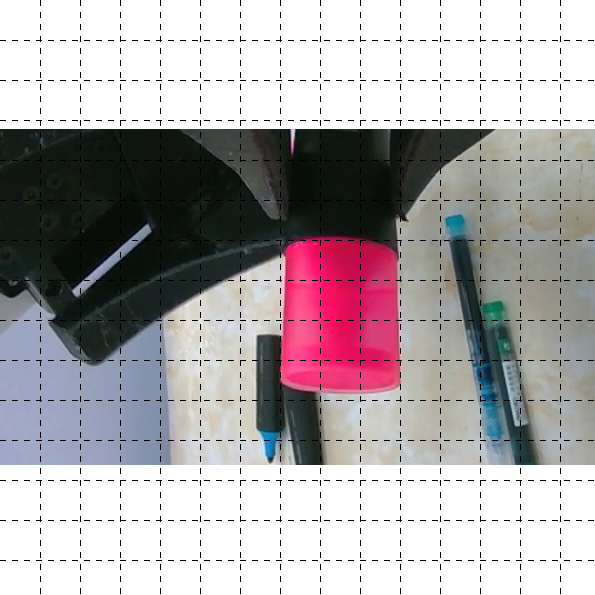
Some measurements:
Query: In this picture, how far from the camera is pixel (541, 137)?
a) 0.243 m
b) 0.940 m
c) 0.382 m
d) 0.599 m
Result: a) 0.243 m
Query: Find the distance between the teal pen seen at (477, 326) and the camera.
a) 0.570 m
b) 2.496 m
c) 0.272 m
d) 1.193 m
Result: c) 0.272 m
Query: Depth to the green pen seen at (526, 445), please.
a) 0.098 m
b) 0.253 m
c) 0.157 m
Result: b) 0.253 m
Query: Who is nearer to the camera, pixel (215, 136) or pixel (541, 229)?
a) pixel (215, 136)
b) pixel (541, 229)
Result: a) pixel (215, 136)
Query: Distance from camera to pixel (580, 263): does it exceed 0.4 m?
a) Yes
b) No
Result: b) No
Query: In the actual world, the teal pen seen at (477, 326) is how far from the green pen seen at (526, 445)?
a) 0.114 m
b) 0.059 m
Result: b) 0.059 m
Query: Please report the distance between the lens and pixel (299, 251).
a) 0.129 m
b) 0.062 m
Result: a) 0.129 m
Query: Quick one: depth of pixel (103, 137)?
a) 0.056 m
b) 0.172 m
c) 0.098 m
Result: b) 0.172 m
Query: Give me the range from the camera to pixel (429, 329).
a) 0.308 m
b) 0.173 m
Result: a) 0.308 m
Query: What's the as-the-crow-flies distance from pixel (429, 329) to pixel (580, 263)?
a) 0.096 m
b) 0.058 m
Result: a) 0.096 m
